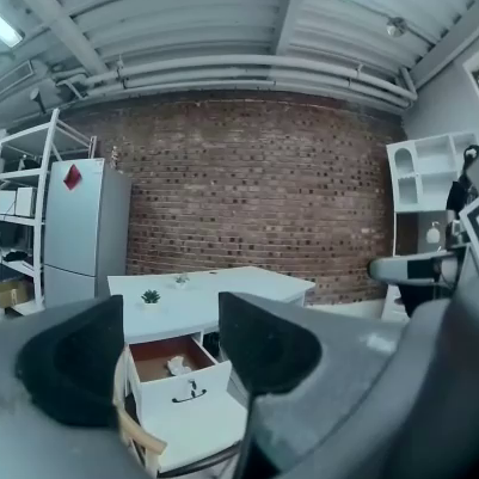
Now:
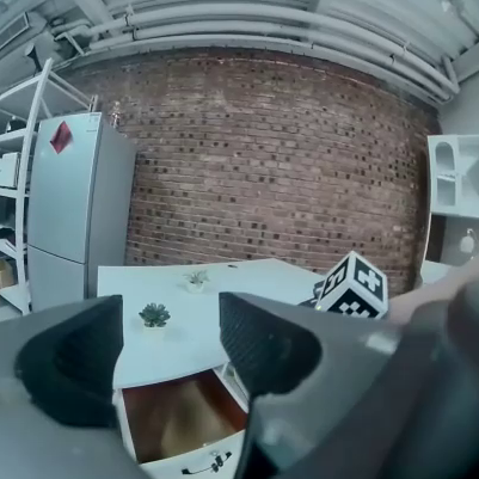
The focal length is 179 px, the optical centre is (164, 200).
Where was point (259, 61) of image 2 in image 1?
[230, 101]
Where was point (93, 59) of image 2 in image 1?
[90, 102]
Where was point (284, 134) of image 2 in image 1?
[252, 162]
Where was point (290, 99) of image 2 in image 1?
[257, 132]
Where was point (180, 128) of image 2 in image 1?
[167, 163]
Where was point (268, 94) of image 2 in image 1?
[237, 130]
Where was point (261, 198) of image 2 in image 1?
[235, 217]
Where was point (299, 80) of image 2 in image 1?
[264, 114]
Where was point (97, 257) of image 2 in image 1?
[104, 272]
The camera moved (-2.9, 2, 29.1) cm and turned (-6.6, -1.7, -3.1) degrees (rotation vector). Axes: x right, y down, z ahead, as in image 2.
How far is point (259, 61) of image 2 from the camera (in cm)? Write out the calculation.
In image 1: (230, 101)
Lens distortion: too large to triangulate
Estimated depth ≈ 116.3 cm
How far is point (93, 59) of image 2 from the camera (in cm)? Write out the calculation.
In image 1: (90, 102)
Lens distortion: too large to triangulate
Estimated depth ≈ 155.9 cm
